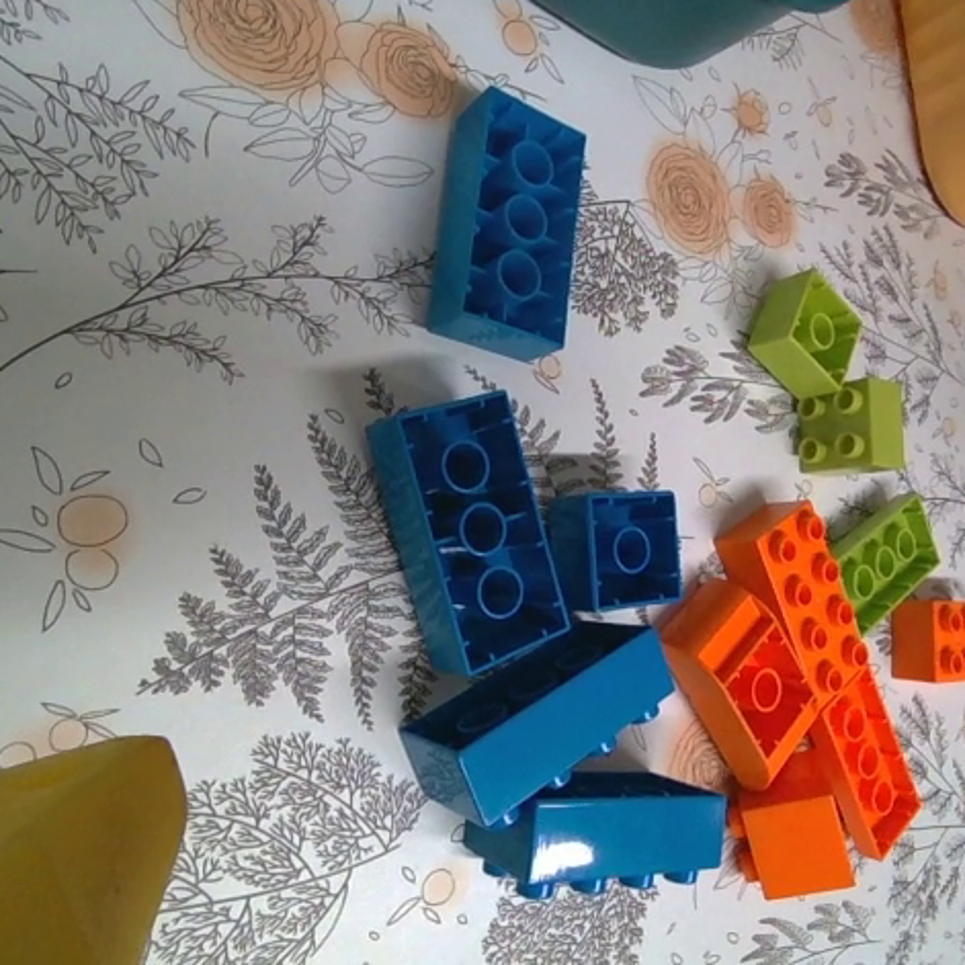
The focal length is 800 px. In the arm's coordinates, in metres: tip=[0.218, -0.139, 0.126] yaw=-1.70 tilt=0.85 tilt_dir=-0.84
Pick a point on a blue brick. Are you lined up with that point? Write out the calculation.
Blue brick: pixel (447, 462)
Where the gripper would land if lowered straight down: (286, 687)
Offset right in the picture ≈ 0.033 m
Offset up in the picture ≈ 0.054 m
Picture right, in the arm's axes = (cos(yaw), sin(yaw)) = (cos(-1.70), sin(-1.70)) = (-0.129, -0.992)
Picture up, in the arm's axes = (-sin(yaw), cos(yaw)) = (0.992, -0.129)
Move = offset right × picture right + offset up × picture up = 0.033 × (-0.129, -0.992) + 0.054 × (0.992, -0.129) = (0.049, -0.040) m
Goal = tip + move = (0.218, -0.139) + (0.049, -0.040) = (0.267, -0.179) m
Length of the move = √(0.049² + (-0.040)²) = 0.063 m
Lined up (within 0.02 m)? 0.063 ≥ 0.02, so no
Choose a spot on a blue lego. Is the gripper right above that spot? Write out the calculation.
Blue lego: pixel (507, 226)
Where the gripper would land if lowered straight down: (286, 687)
Offset right in the picture ≈ 0.045 m
Offset up in the picture ≈ 0.115 m
Picture right, in the arm's axes = (cos(yaw), sin(yaw)) = (cos(-1.70), sin(-1.70)) = (-0.129, -0.992)
Picture up, in the arm's axes = (-sin(yaw), cos(yaw)) = (0.992, -0.129)
Move = offset right × picture right + offset up × picture up = 0.045 × (-0.129, -0.992) + 0.115 × (0.992, -0.129) = (0.108, -0.059) m
Goal = tip + move = (0.218, -0.139) + (0.108, -0.059) = (0.326, -0.198) m
Length of the move = √(0.108² + (-0.059)²) = 0.123 m
Lined up (within 0.02 m)? 0.123 ≥ 0.02, so no
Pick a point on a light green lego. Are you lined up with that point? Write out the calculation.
Light green lego: pixel (808, 328)
Where the gripper would land if lowered straight down: (286, 687)
Offset right in the picture ≈ 0.167 m
Offset up in the picture ≈ 0.110 m
Picture right, in the arm's axes = (cos(yaw), sin(yaw)) = (cos(-1.70), sin(-1.70)) = (-0.129, -0.992)
Picture up, in the arm's axes = (-sin(yaw), cos(yaw)) = (0.992, -0.129)
Move = offset right × picture right + offset up × picture up = 0.167 × (-0.129, -0.992) + 0.110 × (0.992, -0.129) = (0.088, -0.180) m
Goal = tip + move = (0.218, -0.139) + (0.088, -0.180) = (0.306, -0.319) m
Length of the move = √(0.088² + (-0.180)²) = 0.200 m
Lined up (within 0.02 m)? 0.200 ≥ 0.02, so no
